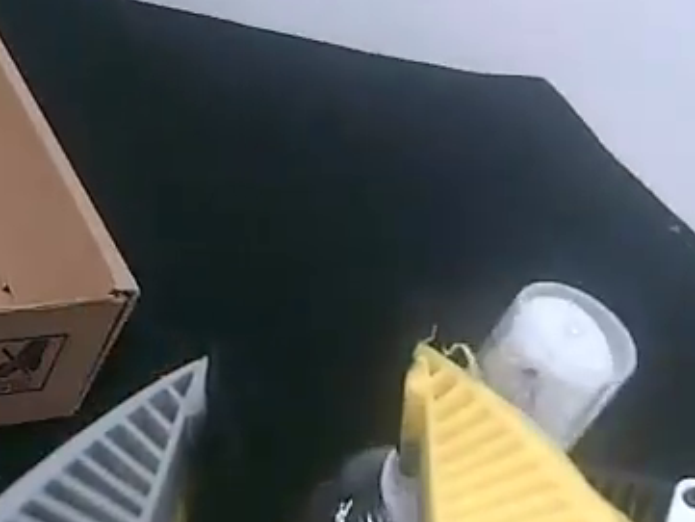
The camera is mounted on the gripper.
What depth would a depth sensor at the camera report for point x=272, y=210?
16.8 inches.
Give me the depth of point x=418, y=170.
21.4 inches.
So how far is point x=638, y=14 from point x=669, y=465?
16.1 inches.
